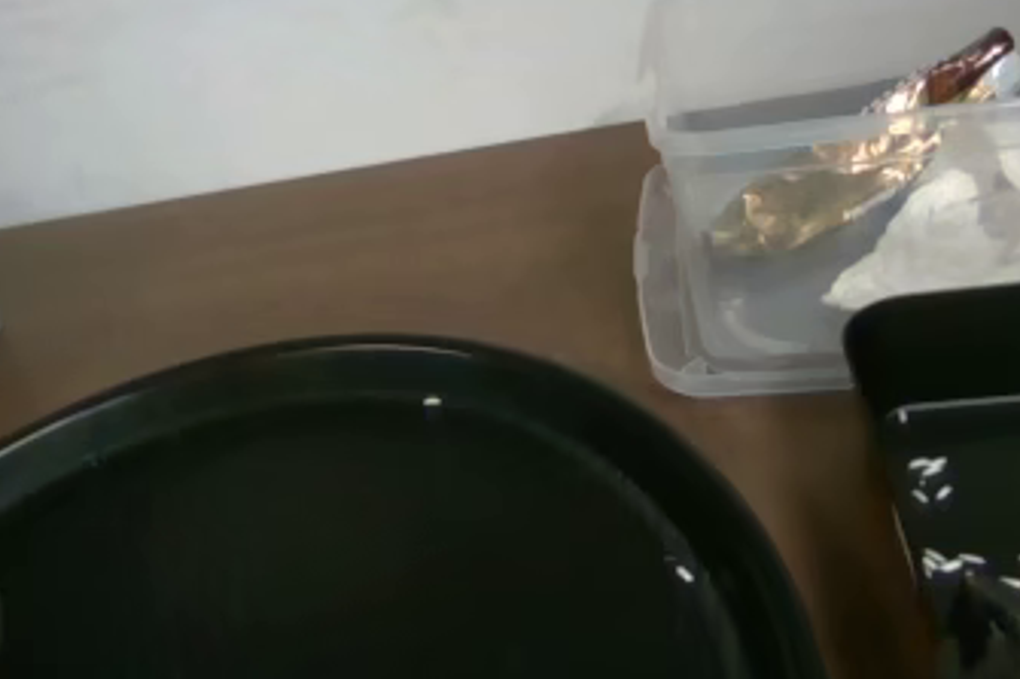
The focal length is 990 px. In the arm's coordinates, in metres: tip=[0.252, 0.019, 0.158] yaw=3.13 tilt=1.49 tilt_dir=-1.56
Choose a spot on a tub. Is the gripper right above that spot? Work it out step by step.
Tub: at (714, 293)
Going straight down, the gripper lands: below the image
Error right in the image ≈ 0.063 m
Error up in the image ≈ 0.243 m
Image right, in the arm's axes = (cos(yaw), sin(yaw)) = (cos(3.13), sin(3.13)) = (-1.000, 0.012)
Image up, in the arm's axes = (-sin(yaw), cos(yaw)) = (-0.012, -1.000)
Move = error right · image right + error up · image up = 0.063 · (-1.000, 0.012) + 0.243 · (-0.012, -1.000) = (-0.066, -0.242) m
New position = tip + move = (0.252, 0.019) + (-0.066, -0.242) = (0.186, -0.223) m
Distance to move = √((-0.066)² + (-0.242)²) = 0.251 m
Lined up (within 0.02 m)? 0.251 ≥ 0.02, so no
